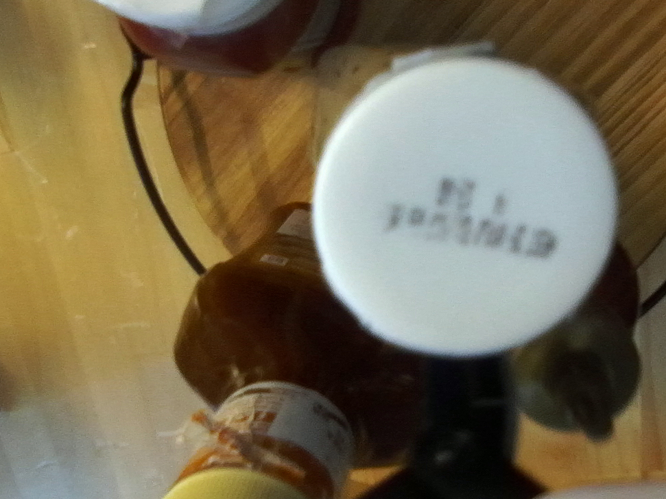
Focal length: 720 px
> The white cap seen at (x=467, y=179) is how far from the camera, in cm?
The depth is 9.1 centimetres.
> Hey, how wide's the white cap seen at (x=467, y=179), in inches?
About 1.5 inches across.
